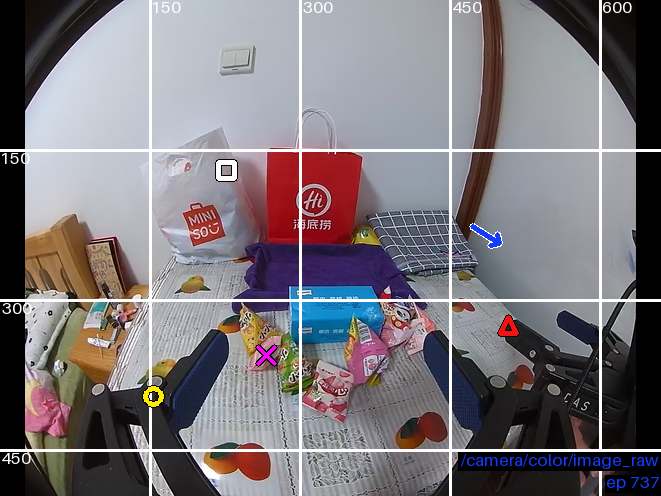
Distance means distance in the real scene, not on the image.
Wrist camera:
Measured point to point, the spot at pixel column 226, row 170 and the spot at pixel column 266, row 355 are 38.1 cm apart.
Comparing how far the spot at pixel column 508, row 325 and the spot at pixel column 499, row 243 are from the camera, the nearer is the spot at pixel column 508, row 325.
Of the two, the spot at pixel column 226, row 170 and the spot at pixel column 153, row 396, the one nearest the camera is the spot at pixel column 153, row 396.
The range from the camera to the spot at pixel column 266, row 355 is 31.1 cm.
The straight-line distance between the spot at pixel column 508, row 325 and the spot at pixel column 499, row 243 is 68.5 cm.
